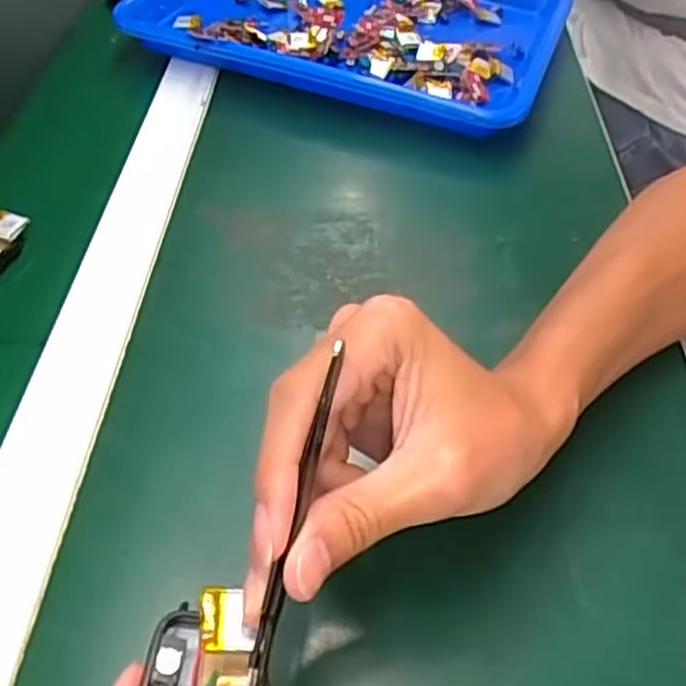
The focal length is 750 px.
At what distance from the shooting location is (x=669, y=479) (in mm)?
363

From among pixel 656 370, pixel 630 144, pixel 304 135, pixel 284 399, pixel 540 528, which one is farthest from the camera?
pixel 630 144

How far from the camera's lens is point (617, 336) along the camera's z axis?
0.340 m

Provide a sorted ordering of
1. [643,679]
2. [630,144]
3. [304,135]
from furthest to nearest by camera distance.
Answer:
[630,144] > [304,135] > [643,679]

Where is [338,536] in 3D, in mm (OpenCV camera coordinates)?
(-2, 60, 244)

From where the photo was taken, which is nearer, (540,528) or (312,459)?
(312,459)

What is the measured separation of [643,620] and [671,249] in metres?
0.172

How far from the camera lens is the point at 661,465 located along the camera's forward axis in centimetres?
36.6

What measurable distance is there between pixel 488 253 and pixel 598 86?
538 millimetres

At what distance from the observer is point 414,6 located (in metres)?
0.633

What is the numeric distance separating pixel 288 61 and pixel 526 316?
0.260 meters

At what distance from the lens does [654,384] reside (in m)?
0.382

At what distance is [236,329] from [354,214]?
0.390ft

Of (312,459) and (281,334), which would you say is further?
(281,334)

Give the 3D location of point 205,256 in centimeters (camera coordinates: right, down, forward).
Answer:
(-8.0, -5.1, 43.1)

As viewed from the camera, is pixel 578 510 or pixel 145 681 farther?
pixel 578 510

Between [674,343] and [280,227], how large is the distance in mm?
230

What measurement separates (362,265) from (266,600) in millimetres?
242

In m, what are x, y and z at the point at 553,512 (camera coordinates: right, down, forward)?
(0.093, 0.074, 0.342)

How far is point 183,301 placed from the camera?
1.347 feet

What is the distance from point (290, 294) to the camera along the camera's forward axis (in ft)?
1.383

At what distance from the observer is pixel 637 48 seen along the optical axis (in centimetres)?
87.1

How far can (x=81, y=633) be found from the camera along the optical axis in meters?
0.303
